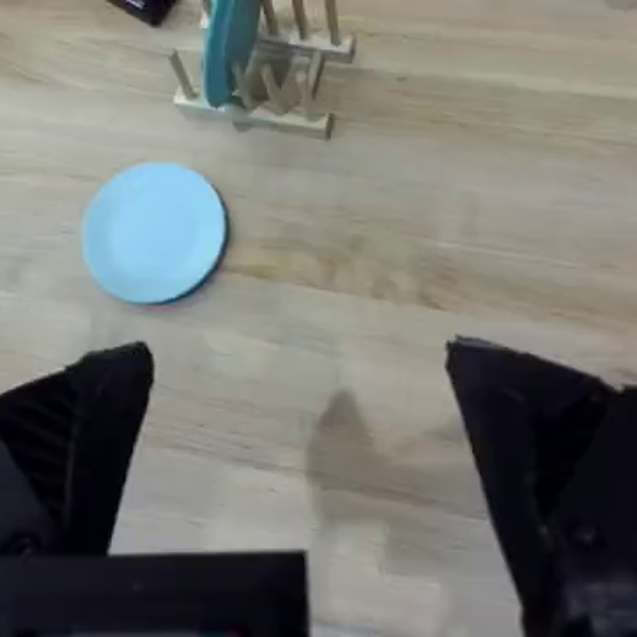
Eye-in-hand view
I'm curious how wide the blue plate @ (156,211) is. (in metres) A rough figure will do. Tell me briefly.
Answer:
In reality, the blue plate @ (156,211) is 0.12 metres wide.
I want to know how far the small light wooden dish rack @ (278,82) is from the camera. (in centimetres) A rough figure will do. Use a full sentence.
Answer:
Relative to the camera, the small light wooden dish rack @ (278,82) sits at a depth of 52 centimetres.
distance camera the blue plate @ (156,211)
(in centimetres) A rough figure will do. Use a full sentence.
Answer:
The distance between the lens and the blue plate @ (156,211) is 51 centimetres.
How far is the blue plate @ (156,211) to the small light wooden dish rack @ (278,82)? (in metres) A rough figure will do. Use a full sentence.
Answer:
distance from the blue plate @ (156,211) to the small light wooden dish rack @ (278,82) is roughly 0.14 metres
